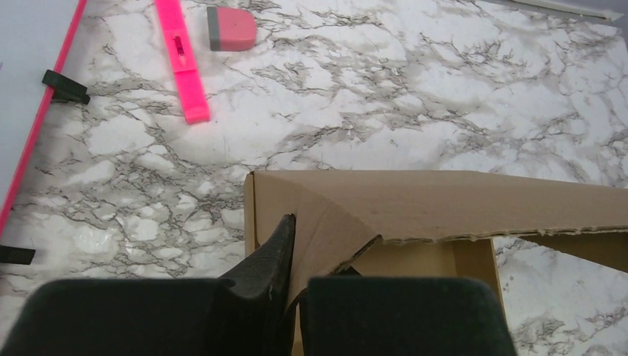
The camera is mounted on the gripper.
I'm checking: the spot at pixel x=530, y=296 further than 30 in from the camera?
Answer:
no
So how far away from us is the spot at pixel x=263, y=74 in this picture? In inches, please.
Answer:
14.8 in
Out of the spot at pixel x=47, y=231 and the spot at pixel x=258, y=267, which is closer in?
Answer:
the spot at pixel x=258, y=267
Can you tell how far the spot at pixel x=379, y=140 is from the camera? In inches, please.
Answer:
15.9 in
